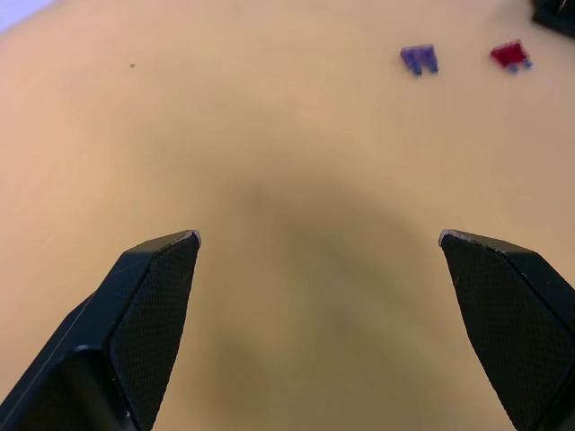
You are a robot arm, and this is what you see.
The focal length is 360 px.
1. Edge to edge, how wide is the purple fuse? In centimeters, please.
1.9 centimeters
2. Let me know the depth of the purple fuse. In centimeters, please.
20.2 centimeters
